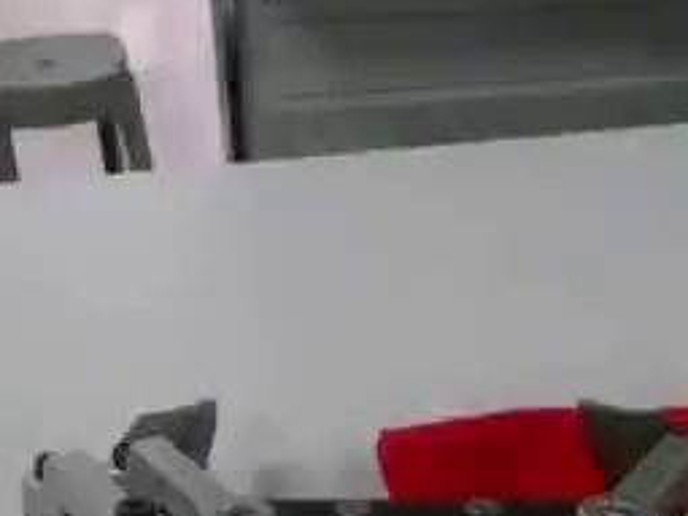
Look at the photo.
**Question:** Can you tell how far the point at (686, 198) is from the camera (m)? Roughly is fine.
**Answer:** About 0.4 meters.

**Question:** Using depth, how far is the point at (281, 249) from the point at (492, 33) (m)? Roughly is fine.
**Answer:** About 1.2 meters.

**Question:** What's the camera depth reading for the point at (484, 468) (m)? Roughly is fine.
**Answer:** About 0.2 meters.

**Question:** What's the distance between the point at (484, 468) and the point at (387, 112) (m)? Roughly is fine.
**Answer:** About 1.3 meters.

